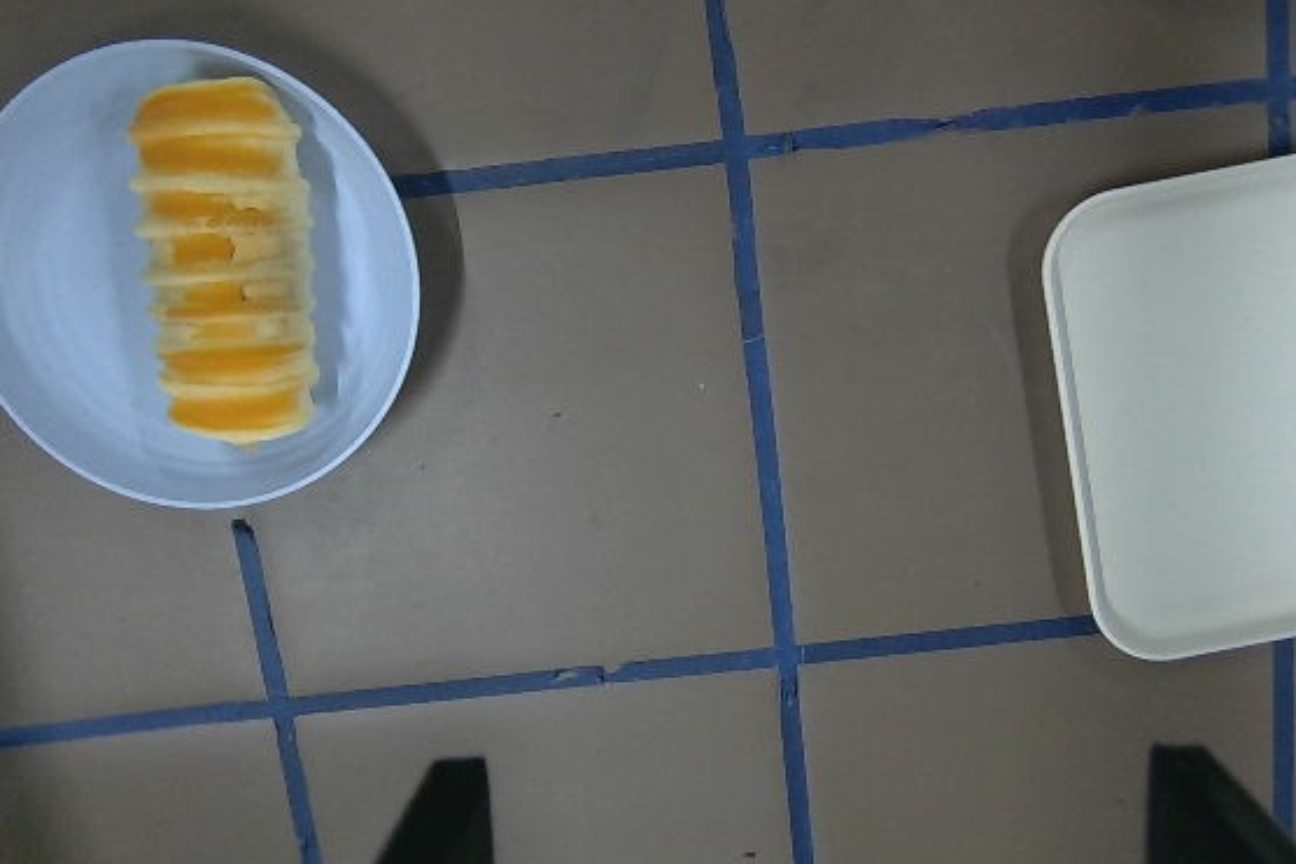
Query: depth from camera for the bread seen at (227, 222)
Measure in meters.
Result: ~0.435m
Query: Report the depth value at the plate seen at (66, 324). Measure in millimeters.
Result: ~487mm
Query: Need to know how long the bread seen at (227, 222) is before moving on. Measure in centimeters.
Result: ~14.9cm
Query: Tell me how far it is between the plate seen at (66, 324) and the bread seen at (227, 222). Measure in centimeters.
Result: ~11.7cm
